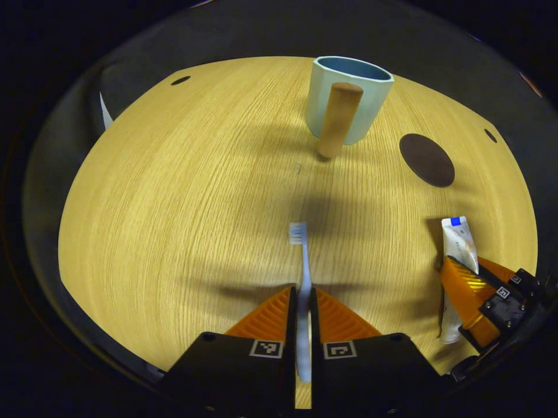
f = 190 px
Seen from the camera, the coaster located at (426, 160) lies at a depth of 19 centimetres.
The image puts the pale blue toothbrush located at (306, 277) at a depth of 15 centimetres.
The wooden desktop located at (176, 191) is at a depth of 19 centimetres.
